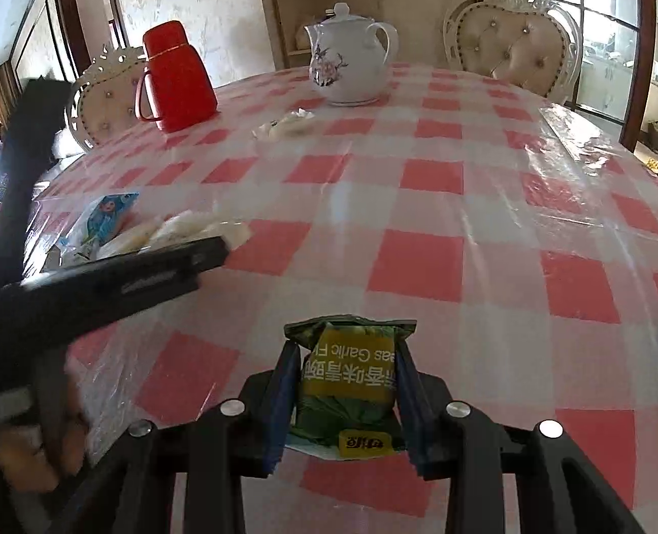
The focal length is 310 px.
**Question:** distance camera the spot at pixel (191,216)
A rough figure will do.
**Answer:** approx. 0.20 meters

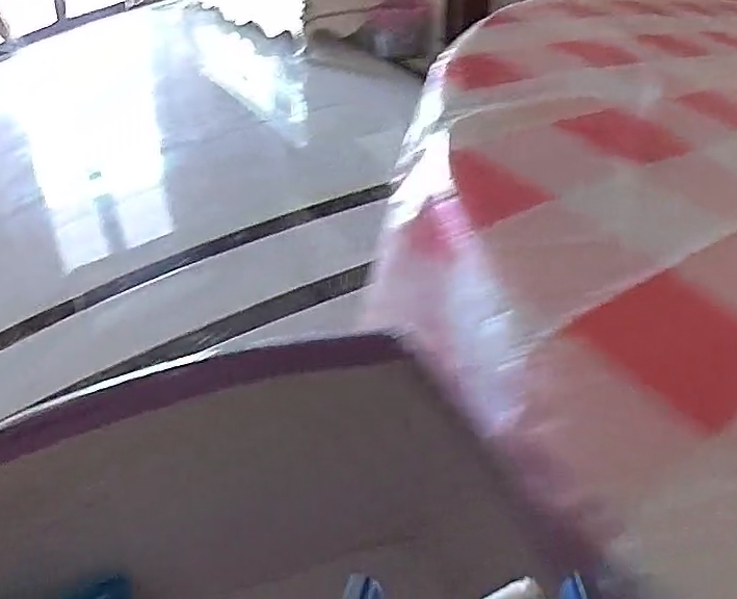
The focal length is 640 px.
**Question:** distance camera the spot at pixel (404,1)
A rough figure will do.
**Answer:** approx. 2.81 meters

